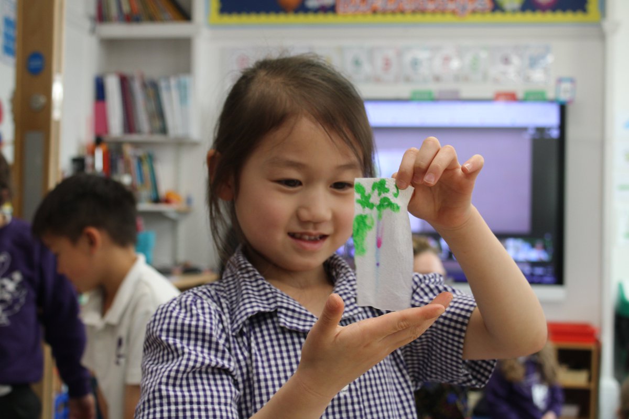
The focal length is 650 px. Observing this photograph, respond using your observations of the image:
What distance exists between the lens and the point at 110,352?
1.44m

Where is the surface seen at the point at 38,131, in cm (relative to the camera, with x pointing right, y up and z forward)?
(-78, 22, 182)

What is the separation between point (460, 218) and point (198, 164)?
3270 millimetres

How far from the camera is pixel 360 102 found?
936 mm

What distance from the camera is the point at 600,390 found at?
3514 millimetres

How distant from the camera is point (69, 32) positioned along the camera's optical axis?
11.7ft

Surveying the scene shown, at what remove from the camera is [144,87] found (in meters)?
3.71

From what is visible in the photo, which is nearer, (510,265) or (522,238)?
(510,265)

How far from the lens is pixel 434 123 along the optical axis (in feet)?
12.3

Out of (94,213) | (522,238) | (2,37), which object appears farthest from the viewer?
(522,238)

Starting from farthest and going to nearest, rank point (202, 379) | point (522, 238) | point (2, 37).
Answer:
1. point (522, 238)
2. point (2, 37)
3. point (202, 379)

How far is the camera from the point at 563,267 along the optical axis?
3.67 metres

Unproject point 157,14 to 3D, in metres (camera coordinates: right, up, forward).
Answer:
(-0.93, 1.16, 3.84)

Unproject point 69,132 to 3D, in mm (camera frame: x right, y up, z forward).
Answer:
(-1347, 423, 3557)

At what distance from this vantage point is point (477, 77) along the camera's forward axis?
12.4ft

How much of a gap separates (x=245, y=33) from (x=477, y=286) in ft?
11.0

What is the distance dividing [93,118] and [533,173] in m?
2.57

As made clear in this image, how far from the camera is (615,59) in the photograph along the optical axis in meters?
3.62

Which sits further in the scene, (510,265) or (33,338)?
(33,338)

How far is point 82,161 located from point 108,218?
127cm

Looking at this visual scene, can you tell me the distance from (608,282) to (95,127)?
3.06 meters

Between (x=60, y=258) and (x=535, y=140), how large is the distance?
2.84m

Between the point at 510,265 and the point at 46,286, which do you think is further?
the point at 46,286
